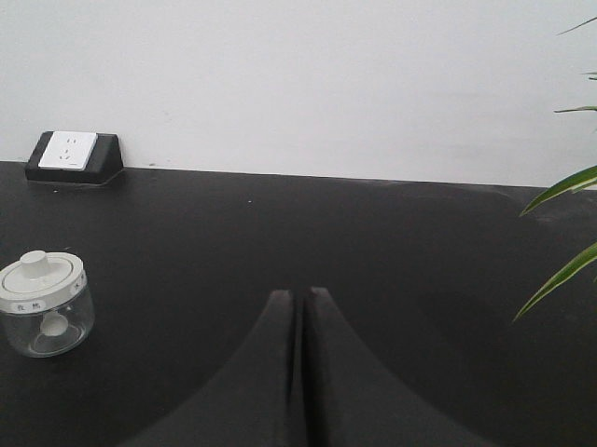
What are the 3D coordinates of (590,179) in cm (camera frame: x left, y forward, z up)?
(-31.5, 49.2, 3.4)

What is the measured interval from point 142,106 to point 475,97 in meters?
0.604

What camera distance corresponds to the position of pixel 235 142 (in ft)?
2.868

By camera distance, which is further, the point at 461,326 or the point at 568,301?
the point at 568,301

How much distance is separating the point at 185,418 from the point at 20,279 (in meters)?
0.444

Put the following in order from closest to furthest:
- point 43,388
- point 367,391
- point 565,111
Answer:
point 367,391, point 43,388, point 565,111

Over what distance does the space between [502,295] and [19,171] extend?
873mm

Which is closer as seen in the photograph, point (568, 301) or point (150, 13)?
point (568, 301)

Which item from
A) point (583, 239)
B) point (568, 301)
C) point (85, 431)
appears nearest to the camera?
point (85, 431)

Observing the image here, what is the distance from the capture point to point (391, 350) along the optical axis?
471 mm

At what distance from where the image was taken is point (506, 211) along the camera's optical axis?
0.768 m

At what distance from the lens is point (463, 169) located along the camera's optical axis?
863 mm

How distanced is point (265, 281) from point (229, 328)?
0.304 feet

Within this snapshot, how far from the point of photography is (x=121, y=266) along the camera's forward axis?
601 mm

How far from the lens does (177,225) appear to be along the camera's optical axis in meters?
0.701

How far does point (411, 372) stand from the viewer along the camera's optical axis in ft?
1.459

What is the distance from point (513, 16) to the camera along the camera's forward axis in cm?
73.1

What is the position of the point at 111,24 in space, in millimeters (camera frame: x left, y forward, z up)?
(320, 792, 323)

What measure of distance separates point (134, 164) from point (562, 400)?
0.799 m

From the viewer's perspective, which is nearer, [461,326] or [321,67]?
[461,326]

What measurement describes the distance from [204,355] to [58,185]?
0.539 metres

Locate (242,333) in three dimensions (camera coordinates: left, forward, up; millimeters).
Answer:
(58, 490, -132)

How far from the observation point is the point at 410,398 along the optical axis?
0.241ft
